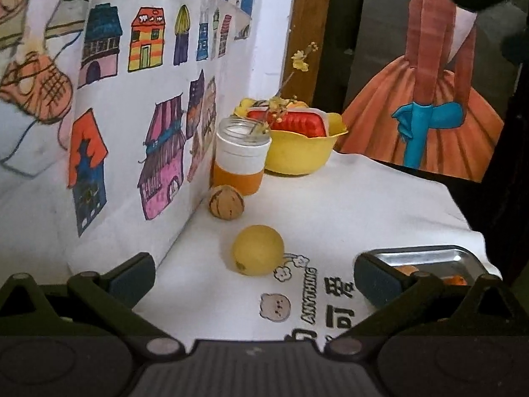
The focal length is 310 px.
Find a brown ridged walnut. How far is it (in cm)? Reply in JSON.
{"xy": [225, 202], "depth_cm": 41.5}
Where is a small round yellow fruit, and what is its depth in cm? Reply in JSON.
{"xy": [258, 249], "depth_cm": 32.0}
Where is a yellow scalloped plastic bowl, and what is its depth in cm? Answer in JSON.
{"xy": [304, 151], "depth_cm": 51.6}
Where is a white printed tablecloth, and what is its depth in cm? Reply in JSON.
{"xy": [357, 208], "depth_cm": 50.7}
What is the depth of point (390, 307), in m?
0.073
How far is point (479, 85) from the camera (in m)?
0.770
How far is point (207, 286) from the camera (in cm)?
31.7
